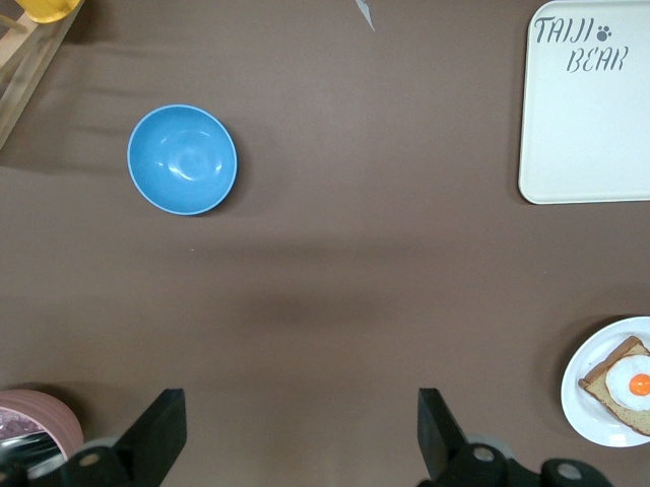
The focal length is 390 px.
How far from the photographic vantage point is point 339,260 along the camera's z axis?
576 millimetres

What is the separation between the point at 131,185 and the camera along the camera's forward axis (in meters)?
0.55

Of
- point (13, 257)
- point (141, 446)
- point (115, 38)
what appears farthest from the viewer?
point (13, 257)

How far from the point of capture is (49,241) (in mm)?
557

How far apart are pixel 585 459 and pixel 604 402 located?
12.5 cm

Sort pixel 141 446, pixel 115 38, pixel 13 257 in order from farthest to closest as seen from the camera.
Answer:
pixel 13 257 → pixel 115 38 → pixel 141 446

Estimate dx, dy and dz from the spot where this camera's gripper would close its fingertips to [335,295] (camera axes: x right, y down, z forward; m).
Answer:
(0.021, 0.009, 0.422)

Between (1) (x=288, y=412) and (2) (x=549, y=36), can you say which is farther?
(1) (x=288, y=412)

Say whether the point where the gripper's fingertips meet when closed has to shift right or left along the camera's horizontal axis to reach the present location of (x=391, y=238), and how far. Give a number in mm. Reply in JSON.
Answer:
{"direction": "right", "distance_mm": 102}

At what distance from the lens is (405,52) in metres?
0.52

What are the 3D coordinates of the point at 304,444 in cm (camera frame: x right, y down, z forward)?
(-3.9, 31.8, 63.2)

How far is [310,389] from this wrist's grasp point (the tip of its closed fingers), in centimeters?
47.7

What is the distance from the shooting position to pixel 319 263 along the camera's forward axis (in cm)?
57.6

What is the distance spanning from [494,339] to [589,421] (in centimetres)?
21.1

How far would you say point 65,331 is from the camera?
1.914 feet

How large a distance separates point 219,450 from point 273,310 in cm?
25.5

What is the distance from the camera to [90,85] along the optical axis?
51.8 centimetres

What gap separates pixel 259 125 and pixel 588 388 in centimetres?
63.5

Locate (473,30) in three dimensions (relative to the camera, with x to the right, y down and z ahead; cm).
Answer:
(19.4, -29.1, 52.2)

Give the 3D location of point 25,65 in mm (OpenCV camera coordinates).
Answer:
(-383, -231, 495)

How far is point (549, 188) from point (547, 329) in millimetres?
219

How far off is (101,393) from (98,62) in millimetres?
481

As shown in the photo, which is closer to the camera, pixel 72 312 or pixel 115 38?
pixel 115 38

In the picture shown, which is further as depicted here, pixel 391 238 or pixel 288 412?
pixel 288 412

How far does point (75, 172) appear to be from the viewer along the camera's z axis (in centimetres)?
54.0

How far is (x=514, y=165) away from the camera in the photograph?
559 mm

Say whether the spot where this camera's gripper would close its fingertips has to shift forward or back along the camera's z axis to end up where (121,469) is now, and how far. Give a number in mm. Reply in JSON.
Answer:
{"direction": "back", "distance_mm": 64}
